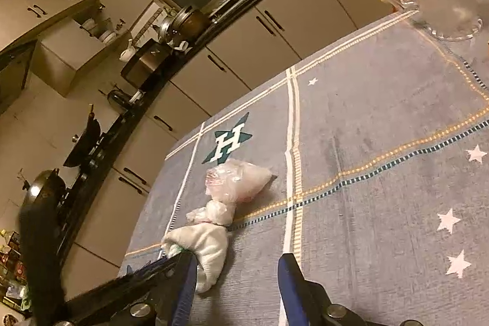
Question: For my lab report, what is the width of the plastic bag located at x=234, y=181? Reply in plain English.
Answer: Probably around 56 mm.

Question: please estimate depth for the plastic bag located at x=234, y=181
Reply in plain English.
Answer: I'd say 252 mm.

